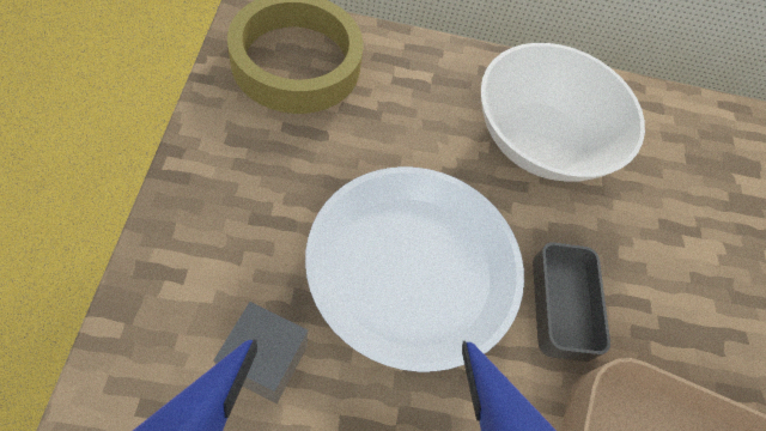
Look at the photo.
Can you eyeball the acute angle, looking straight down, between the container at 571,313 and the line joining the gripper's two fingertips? 86 deg
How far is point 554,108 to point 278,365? 28.5 cm
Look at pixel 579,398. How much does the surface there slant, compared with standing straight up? 0 deg
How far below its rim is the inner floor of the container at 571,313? 1.5 cm
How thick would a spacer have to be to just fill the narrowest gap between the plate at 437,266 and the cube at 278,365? 1.4 cm
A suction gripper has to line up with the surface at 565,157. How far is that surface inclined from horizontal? 2 deg
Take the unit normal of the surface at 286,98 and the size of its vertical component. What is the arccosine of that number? 90 deg
